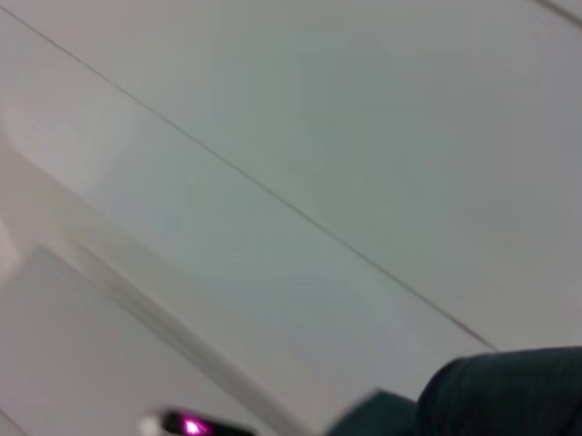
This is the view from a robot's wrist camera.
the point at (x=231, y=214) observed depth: 0.807 meters
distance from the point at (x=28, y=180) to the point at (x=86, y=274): 0.348 meters
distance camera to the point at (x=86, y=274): 1.461 meters
